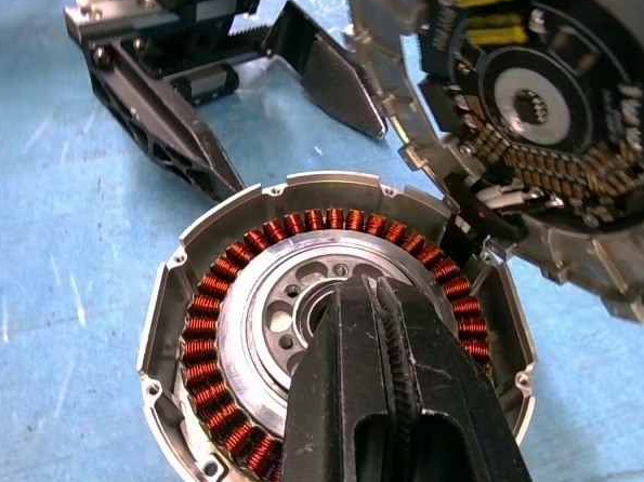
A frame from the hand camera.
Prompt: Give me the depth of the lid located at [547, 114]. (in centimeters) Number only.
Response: 7.4

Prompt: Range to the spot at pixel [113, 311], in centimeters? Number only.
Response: 13.5

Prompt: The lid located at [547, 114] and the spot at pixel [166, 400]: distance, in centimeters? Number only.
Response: 9.3

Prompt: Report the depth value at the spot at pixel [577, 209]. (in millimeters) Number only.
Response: 84

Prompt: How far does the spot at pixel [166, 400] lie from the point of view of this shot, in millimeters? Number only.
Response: 92

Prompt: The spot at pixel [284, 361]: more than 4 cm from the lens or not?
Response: Yes

